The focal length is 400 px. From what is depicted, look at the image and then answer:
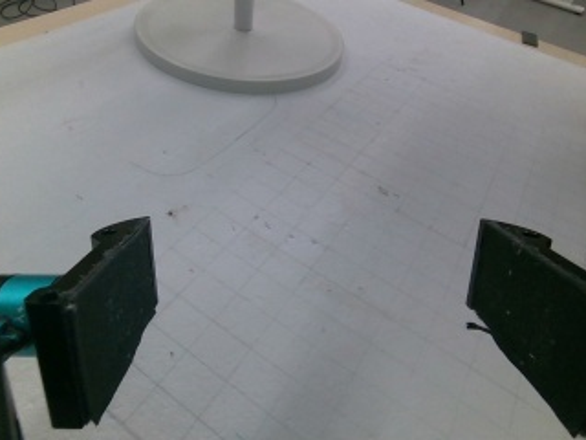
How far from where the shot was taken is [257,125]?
1.026 ft

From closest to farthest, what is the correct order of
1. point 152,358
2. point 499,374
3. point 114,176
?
point 152,358 → point 499,374 → point 114,176

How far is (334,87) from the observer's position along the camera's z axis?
0.371 metres

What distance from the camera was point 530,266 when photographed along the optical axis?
0.273 feet

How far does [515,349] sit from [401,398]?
11.6 cm

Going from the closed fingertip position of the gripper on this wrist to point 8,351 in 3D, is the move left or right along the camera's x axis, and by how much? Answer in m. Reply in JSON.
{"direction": "left", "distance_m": 0.052}

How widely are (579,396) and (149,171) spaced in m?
0.246

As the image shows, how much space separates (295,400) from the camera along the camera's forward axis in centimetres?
17.9

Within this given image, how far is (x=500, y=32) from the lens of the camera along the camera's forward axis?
0.570 m

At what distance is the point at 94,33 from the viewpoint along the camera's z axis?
36.8cm

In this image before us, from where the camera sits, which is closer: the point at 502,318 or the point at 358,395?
the point at 502,318

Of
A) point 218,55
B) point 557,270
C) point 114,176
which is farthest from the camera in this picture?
point 218,55

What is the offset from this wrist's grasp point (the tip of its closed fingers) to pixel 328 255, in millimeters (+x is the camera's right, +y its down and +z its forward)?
(16, 15, 125)

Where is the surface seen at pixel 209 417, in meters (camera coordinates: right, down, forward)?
(-0.036, 0.084, 0.168)

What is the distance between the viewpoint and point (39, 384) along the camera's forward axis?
16.4 centimetres

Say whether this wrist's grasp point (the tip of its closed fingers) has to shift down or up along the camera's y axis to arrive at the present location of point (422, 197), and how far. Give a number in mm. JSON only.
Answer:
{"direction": "up", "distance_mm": 23}

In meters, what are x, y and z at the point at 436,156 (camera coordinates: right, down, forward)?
(0.115, -0.051, 0.325)

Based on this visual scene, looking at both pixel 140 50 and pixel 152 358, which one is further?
pixel 140 50

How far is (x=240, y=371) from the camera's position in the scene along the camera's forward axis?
0.183 metres

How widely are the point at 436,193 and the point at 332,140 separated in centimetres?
8.8

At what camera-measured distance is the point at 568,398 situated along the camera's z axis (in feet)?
0.239

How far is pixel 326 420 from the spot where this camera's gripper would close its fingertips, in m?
0.104

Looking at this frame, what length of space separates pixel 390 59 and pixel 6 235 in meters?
0.387

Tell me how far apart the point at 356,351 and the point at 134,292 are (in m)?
0.144

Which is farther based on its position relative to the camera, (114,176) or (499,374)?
(114,176)

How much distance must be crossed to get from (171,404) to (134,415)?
0.050 ft

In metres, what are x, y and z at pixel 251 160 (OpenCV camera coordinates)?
(-0.030, -0.043, 0.284)
